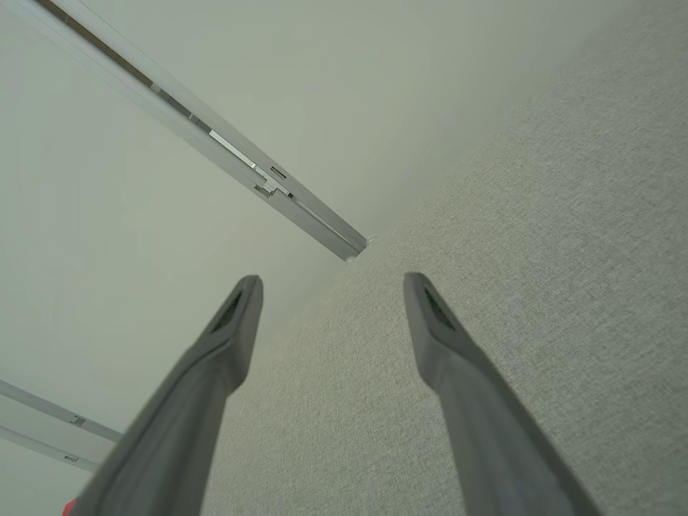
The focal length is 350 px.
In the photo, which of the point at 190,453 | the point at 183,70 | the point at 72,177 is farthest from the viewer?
the point at 72,177

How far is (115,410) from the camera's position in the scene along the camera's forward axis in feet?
3.39

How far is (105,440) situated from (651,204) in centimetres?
141.6

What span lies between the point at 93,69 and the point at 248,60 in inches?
11.08

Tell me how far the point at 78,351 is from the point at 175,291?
1.229 feet

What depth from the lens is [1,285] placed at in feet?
2.61

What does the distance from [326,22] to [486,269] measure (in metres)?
0.52

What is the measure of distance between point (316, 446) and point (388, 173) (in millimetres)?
542

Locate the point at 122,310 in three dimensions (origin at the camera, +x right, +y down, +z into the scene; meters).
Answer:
(-0.556, 0.133, 0.850)

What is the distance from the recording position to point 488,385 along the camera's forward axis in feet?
0.24

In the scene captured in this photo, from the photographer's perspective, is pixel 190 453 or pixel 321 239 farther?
pixel 321 239

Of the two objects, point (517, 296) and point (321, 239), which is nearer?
point (517, 296)

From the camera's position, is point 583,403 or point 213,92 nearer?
point 583,403

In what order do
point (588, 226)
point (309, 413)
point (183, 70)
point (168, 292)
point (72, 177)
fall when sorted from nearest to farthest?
point (588, 226) → point (309, 413) → point (183, 70) → point (72, 177) → point (168, 292)

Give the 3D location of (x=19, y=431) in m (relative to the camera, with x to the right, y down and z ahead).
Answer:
(-0.921, 0.494, 0.918)

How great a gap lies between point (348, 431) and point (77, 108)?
29.02 inches

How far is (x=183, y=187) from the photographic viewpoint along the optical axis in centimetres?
70.2

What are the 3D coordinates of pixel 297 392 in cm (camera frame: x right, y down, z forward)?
(-4.9, 14.2, 37.2)

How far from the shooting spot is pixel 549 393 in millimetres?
190

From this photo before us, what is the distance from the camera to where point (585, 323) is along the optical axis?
0.648ft

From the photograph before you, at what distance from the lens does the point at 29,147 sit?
647mm

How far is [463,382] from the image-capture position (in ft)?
0.25

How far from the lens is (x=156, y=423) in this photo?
0.202 feet
